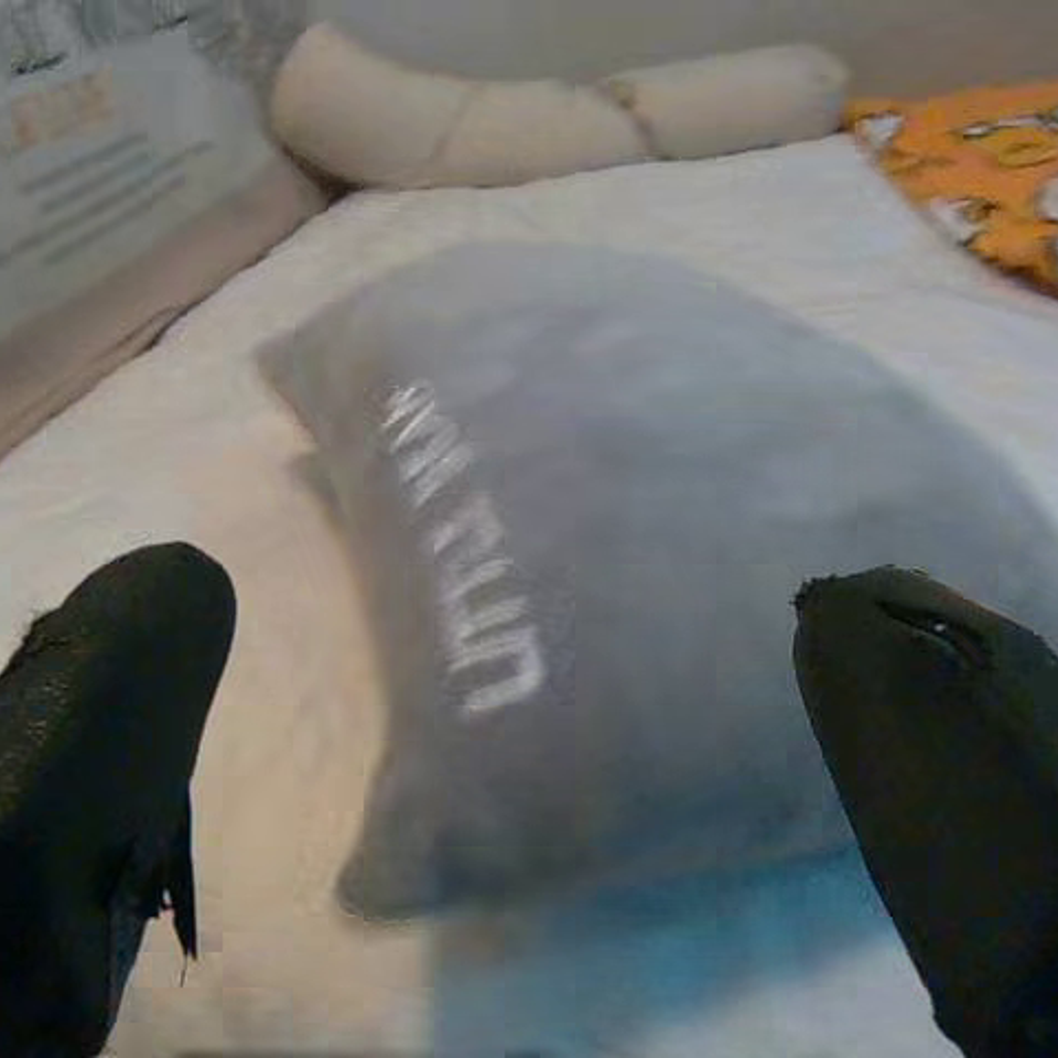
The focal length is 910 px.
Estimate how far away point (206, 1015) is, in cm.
34.6
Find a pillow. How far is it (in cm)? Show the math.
Position in the image: (594, 457)
Edge pixels: (368, 592), (1028, 494)
Apparent size = √((1028 − 368)² + (592 − 494)²) = 667 px
Real size ≈ 22.2 cm
Depth = focal length × real size ÷ apparent size = 910 × 22.2 ÷ 667 = 30.3 cm
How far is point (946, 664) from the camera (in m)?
0.075
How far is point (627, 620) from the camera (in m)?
0.250
